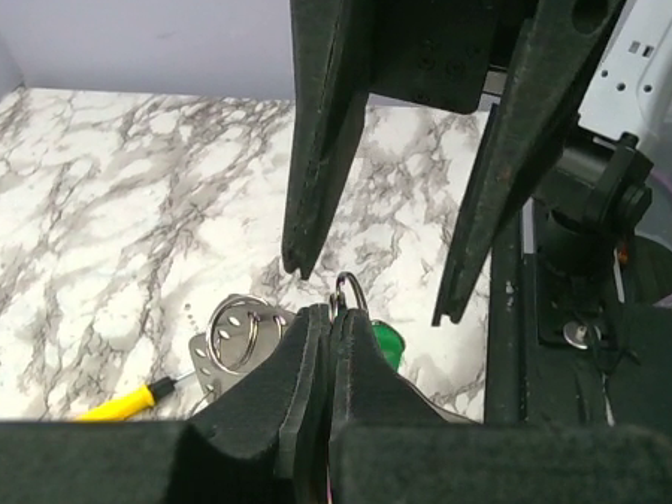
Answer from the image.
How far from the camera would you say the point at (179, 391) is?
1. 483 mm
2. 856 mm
1
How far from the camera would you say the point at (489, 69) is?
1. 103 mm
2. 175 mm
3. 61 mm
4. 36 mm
2
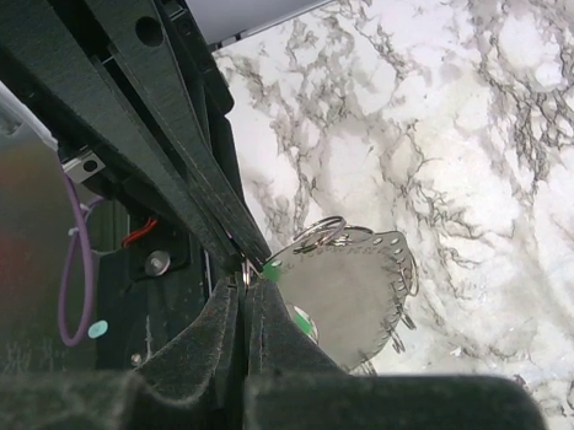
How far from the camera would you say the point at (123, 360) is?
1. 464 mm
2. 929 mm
1
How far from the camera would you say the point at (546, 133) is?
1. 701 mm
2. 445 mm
2
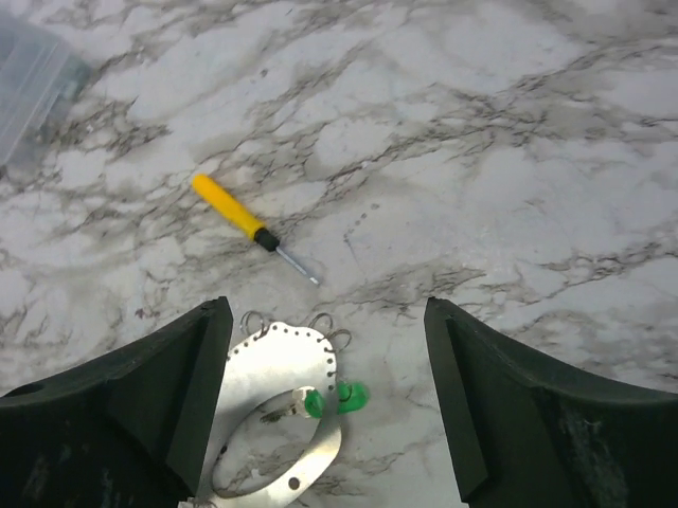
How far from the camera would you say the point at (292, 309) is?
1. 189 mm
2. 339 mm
2
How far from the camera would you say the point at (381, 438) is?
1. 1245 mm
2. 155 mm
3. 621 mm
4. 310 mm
4
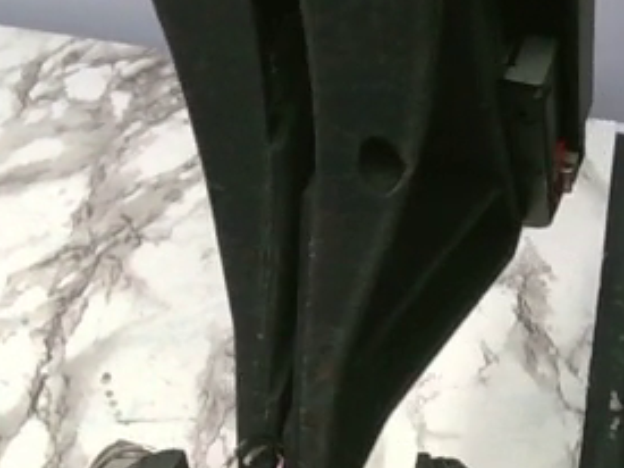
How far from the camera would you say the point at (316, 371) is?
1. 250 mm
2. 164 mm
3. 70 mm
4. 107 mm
2
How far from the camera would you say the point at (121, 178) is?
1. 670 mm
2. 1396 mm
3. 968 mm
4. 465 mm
1
